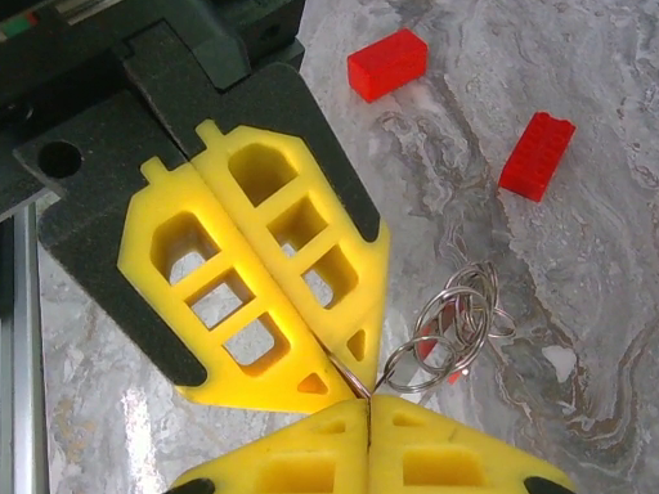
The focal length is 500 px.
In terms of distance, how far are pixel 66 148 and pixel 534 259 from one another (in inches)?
11.72

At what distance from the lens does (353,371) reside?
0.103 m

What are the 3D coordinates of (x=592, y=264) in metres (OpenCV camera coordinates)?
(0.172, 0.011, 0.316)

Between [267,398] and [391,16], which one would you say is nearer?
[267,398]

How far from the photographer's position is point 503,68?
1.354 ft

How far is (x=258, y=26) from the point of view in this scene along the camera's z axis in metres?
0.117

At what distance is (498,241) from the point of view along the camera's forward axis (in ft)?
1.086

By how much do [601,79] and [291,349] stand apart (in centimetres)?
41.2

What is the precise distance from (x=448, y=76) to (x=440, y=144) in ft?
0.251

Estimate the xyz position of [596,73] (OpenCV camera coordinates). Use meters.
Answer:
(0.224, -0.145, 0.400)

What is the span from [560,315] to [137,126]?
0.284 metres

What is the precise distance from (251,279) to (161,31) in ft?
0.149

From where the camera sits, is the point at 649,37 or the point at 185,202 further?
the point at 649,37

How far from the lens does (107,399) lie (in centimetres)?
30.5

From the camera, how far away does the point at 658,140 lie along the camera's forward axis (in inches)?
14.18

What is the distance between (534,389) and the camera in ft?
0.923

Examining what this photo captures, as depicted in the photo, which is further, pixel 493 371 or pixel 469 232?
pixel 469 232

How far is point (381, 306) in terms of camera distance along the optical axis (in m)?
0.105

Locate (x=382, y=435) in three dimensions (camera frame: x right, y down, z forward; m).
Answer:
(0.008, 0.028, 0.075)

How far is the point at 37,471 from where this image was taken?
0.290m

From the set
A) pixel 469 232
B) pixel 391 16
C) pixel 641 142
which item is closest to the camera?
pixel 469 232

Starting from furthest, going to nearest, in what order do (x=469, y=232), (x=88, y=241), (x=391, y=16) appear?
(x=391, y=16), (x=469, y=232), (x=88, y=241)
